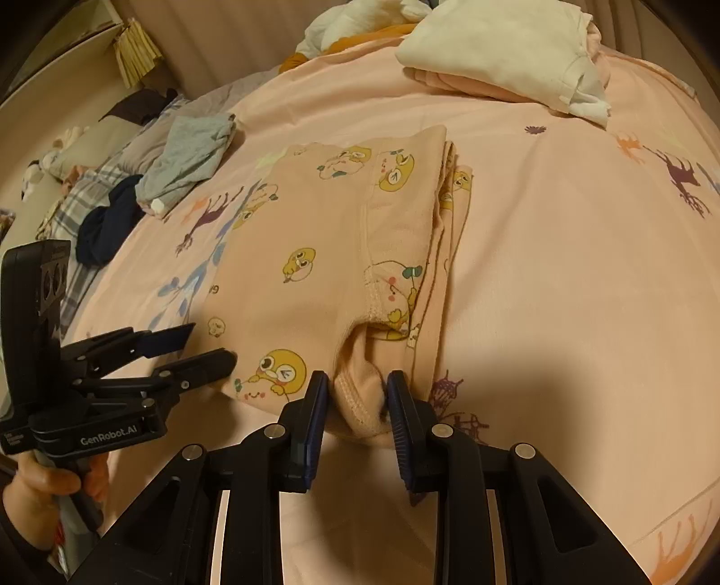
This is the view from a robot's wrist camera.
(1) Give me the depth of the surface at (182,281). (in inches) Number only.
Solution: 10
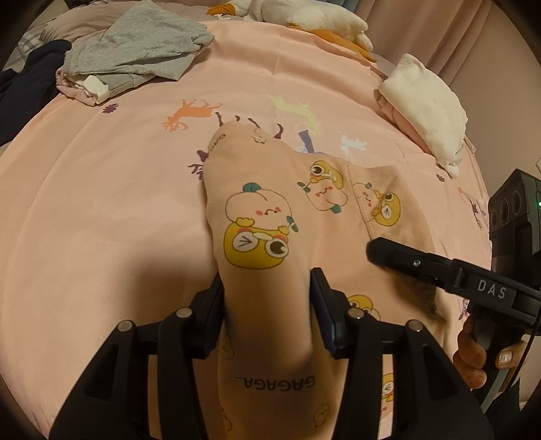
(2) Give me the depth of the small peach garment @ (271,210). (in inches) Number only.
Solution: 4
